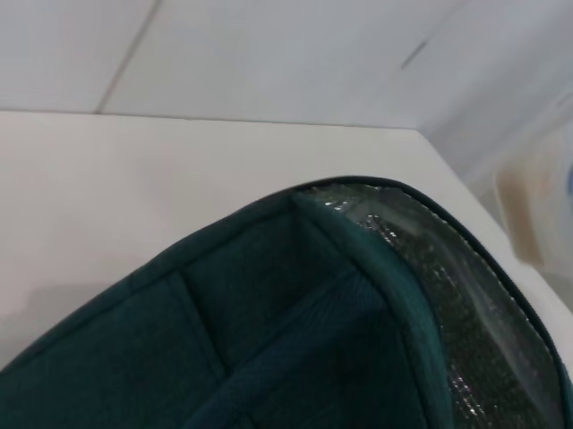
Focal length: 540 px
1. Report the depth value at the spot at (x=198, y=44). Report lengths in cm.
45.7
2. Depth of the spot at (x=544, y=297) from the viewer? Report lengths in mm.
808
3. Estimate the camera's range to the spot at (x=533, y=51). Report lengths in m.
0.882
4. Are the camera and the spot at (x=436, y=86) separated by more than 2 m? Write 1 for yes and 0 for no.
0
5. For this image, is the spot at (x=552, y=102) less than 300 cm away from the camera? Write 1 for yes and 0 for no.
1
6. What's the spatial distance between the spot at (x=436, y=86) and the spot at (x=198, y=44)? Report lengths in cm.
45.1
